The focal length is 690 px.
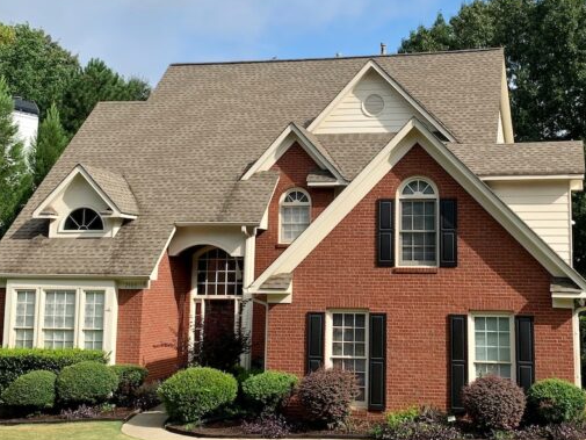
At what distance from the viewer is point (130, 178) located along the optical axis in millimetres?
23230

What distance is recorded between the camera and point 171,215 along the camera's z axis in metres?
21.0

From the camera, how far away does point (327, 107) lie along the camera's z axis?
22338 mm

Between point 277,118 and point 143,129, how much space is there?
5085mm

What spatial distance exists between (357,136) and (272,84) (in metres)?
5.88

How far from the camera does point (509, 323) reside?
1432cm

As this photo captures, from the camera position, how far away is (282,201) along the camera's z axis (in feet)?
69.9

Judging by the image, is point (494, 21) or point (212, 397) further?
point (494, 21)

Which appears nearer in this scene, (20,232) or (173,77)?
(20,232)

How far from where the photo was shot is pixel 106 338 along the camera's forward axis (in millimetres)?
19586

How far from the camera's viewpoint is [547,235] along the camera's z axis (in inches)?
685

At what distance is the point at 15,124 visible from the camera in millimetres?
27659

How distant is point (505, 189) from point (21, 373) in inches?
531

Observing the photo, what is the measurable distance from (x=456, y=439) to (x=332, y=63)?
17003 millimetres

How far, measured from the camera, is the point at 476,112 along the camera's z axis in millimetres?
22151

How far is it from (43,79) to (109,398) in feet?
113

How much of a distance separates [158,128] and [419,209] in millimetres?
13287

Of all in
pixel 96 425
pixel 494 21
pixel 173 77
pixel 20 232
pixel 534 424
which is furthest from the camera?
pixel 494 21

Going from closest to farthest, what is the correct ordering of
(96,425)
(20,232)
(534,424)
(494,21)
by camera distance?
1. (534,424)
2. (96,425)
3. (20,232)
4. (494,21)

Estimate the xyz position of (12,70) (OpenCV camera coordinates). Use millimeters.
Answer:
(-17870, -9608, 46760)

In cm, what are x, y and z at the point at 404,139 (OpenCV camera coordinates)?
(250, -179, 1520)

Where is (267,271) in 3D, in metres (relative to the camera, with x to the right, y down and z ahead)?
(-0.55, 1.16, 15.71)

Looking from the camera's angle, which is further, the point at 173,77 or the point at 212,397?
the point at 173,77
